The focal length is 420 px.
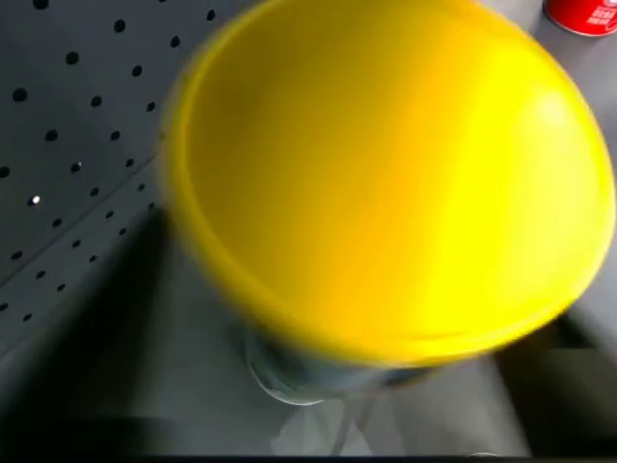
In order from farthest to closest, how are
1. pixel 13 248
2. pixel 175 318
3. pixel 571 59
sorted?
pixel 571 59, pixel 175 318, pixel 13 248

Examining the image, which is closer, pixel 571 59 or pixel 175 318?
pixel 175 318

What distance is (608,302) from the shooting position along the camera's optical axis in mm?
279

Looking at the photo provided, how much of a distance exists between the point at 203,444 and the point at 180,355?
0.053 m

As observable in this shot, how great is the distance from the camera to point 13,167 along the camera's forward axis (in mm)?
189

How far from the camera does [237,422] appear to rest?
0.798 ft

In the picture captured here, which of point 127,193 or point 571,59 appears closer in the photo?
point 127,193

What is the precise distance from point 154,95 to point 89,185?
0.063 m

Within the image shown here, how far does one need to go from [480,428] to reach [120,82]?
268mm

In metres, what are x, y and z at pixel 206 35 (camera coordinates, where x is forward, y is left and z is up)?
(0.236, 0.058, 0.111)

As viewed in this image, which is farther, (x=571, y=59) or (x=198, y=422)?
(x=571, y=59)

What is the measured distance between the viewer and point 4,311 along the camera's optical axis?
234 mm

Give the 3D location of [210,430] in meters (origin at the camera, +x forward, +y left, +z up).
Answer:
(0.241, 0.057, -0.115)

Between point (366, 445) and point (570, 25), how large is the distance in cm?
38.1

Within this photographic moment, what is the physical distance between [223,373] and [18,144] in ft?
0.542

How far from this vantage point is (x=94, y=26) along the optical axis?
184 millimetres

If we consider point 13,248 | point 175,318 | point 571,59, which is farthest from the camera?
point 571,59

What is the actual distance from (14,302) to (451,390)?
0.853ft

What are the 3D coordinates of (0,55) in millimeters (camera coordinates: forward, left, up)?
(159, 121, 69)

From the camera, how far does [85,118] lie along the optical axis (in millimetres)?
206

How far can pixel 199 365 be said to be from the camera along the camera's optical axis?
0.840ft

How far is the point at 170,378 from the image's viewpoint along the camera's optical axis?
0.827ft

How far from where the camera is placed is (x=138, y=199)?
0.267 m
